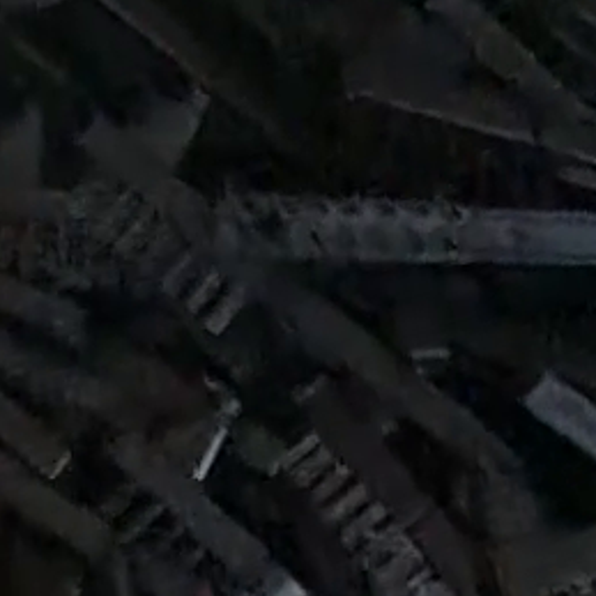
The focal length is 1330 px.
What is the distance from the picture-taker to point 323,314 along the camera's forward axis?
0.410 m

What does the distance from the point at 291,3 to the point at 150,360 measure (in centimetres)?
12.7

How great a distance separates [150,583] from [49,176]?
0.138m

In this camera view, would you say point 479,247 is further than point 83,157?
No

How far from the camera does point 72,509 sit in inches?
17.81

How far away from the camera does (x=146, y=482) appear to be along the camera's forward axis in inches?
17.51

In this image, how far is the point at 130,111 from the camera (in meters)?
0.438

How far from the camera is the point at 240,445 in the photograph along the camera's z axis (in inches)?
17.17

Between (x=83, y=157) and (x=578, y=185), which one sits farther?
(x=83, y=157)

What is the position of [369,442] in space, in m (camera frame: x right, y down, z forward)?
(0.022, 0.044, 0.411)

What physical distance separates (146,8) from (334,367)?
14.1cm

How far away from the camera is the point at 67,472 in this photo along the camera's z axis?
1.491 feet

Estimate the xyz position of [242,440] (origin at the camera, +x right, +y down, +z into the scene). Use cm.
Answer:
(-1.7, 4.6, 43.6)

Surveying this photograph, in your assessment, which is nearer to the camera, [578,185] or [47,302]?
[578,185]

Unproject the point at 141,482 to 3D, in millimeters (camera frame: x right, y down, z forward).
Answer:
(-51, 60, 445)

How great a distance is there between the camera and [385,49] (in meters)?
0.417

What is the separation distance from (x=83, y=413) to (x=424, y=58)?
0.163 metres

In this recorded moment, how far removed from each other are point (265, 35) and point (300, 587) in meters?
0.177

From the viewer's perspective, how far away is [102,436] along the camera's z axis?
45.1 cm

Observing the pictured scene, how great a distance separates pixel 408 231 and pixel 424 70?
58 millimetres

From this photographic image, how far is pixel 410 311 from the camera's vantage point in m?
0.395
